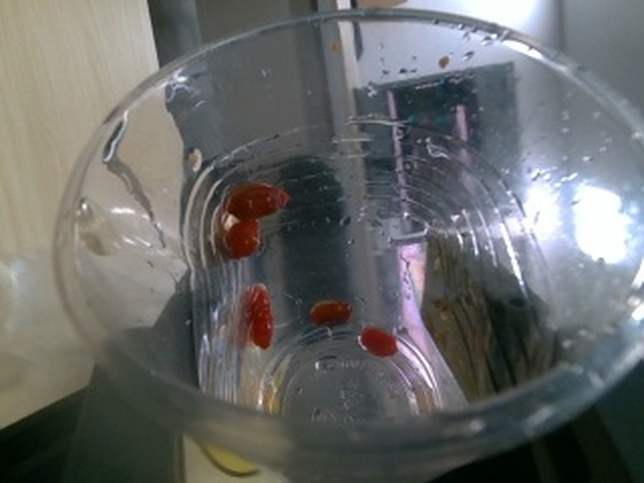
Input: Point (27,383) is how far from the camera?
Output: 297 mm
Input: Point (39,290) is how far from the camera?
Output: 320 mm
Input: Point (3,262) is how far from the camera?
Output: 294 mm
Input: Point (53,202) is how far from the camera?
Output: 339 mm
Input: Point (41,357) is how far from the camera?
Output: 311 mm
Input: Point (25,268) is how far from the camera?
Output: 311 mm
